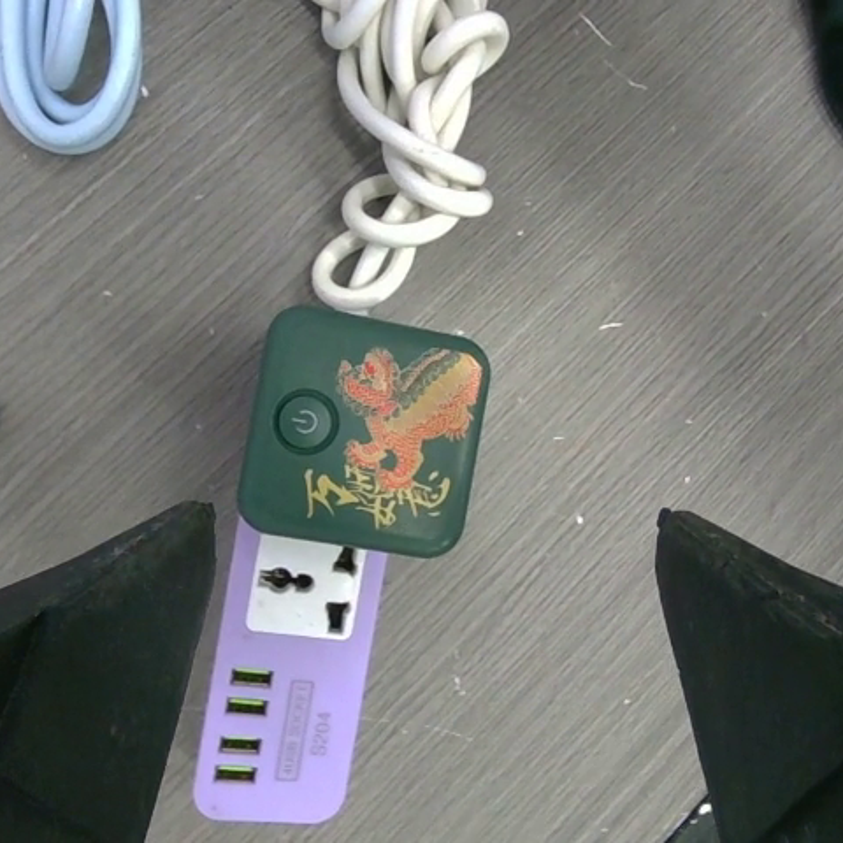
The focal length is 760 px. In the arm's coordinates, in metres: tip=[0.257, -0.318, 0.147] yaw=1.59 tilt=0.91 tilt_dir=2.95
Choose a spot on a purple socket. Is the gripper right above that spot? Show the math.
Purple socket: pixel (292, 694)
Going straight down, the gripper lands at: (395, 501)
Error right in the image ≈ -0.020 m
Error up in the image ≈ -0.067 m
Image right, in the arm's axes = (cos(yaw), sin(yaw)) = (cos(1.59), sin(1.59)) = (-0.019, 1.000)
Image up, in the arm's axes = (-sin(yaw), cos(yaw)) = (-1.000, -0.019)
Move = error right × image right + error up × image up = -0.020 × (-0.019, 1.000) + (-0.067) × (-1.000, -0.019) = (0.067, -0.019) m
New position = tip + move = (0.257, -0.318) + (0.067, -0.019) = (0.324, -0.337) m
Length of the move = √(0.067² + (-0.019)²) = 0.070 m
Lined up (within 0.02 m)? 0.070 ≥ 0.02, so no
